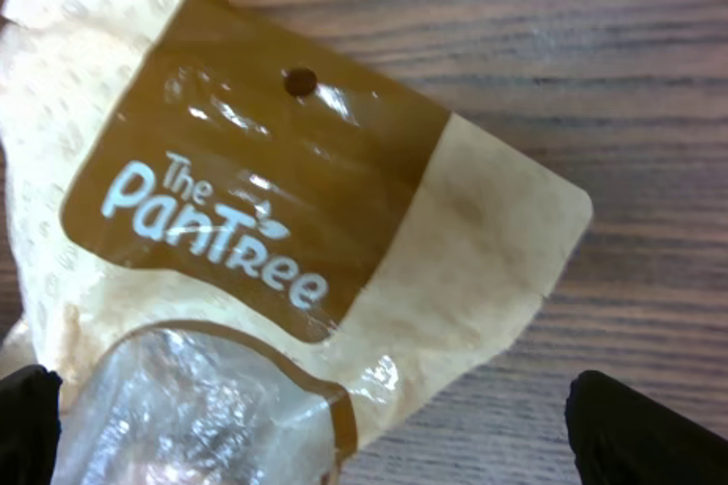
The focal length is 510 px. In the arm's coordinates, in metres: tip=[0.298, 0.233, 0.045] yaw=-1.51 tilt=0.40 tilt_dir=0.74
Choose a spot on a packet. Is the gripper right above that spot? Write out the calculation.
Packet: pixel (331, 204)
Spot straight below the gripper: (354, 339)
Gap right in the image ≈ -0.005 m
Gap up in the image ≈ 0.033 m
Image right, in the arm's axes = (cos(yaw), sin(yaw)) = (cos(-1.51), sin(-1.51)) = (0.061, -0.998)
Image up, in the arm's axes = (-sin(yaw), cos(yaw)) = (0.998, 0.061)
Move = gap right · image right + gap up · image up = -0.005 · (0.061, -0.998) + 0.033 · (0.998, 0.061) = (0.033, 0.007) m
New position = tip + move = (0.298, 0.233) + (0.033, 0.007) = (0.331, 0.240) m
Distance to move = √(0.033² + 0.007²) = 0.034 m
Lined up (within 0.02 m)? 0.034 ≥ 0.02, so no
